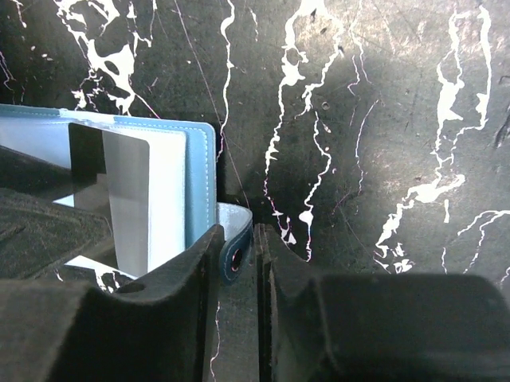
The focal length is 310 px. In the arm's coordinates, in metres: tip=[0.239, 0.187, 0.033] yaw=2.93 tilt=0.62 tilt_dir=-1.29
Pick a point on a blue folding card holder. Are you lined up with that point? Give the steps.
Blue folding card holder: at (36, 131)
Going straight down, the gripper lands at: (238, 229)
Error right in the image ≈ -0.128 m
Error up in the image ≈ 0.038 m
Image right, in the arm's axes = (cos(yaw), sin(yaw)) = (cos(2.93), sin(2.93)) = (-0.978, 0.210)
Image up, in the arm's axes = (-sin(yaw), cos(yaw)) = (-0.210, -0.978)
Move = error right * image right + error up * image up = -0.128 * (-0.978, 0.210) + 0.038 * (-0.210, -0.978) = (0.117, -0.064) m
Target = tip + move = (0.239, 0.187) + (0.117, -0.064) = (0.356, 0.123) m
Length of the move = sqrt(0.117^2 + (-0.064)^2) = 0.133 m
Lined up (within 0.02 m)? 0.133 >= 0.02, so no
